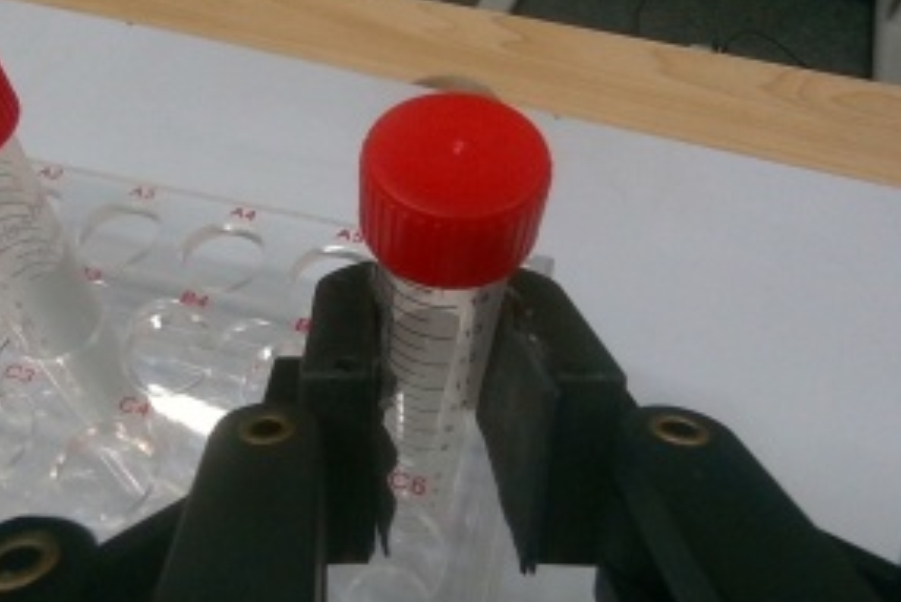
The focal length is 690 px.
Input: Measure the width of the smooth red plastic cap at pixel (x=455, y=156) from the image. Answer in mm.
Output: About 16 mm.
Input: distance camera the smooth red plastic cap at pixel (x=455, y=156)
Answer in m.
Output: About 0.059 m.
